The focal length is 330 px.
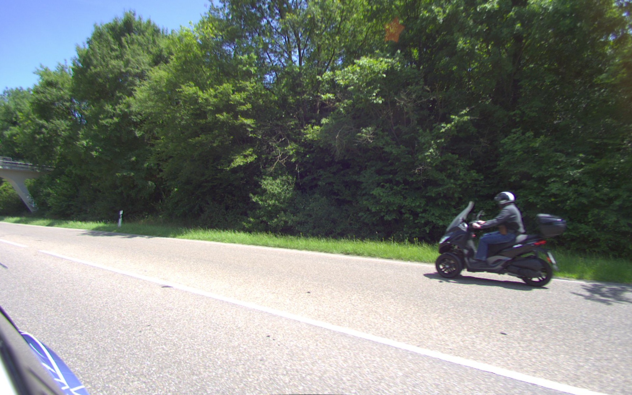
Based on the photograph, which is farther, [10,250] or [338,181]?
[338,181]

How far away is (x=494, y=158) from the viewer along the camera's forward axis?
12.5 metres

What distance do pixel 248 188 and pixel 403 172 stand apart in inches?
476

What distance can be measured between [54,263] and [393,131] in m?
12.8

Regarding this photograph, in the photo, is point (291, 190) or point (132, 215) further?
point (132, 215)

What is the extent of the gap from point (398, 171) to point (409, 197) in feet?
4.81

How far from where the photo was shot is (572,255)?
17.6ft

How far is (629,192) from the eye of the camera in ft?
28.7

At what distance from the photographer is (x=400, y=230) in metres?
12.8

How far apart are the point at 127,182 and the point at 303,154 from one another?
15.2m

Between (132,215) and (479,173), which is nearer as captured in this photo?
(479,173)

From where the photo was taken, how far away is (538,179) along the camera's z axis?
10.8 m

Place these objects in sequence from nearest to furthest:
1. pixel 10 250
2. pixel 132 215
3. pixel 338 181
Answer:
1. pixel 10 250
2. pixel 338 181
3. pixel 132 215

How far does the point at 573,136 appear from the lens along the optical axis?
1290cm

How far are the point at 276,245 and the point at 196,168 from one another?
9.93 metres

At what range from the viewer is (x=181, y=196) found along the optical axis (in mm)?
21663

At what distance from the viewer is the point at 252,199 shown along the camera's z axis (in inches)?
758

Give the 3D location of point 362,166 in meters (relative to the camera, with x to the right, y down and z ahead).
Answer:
(2.31, -1.31, 14.79)

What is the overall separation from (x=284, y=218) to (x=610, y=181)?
10.9 metres

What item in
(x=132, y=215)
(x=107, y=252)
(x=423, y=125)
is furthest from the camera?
(x=132, y=215)

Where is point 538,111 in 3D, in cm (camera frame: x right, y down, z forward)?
(818, -299, 1184)

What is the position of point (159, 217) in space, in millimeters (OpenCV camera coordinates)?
(-11278, 1506, 24447)

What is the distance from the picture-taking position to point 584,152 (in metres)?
12.2
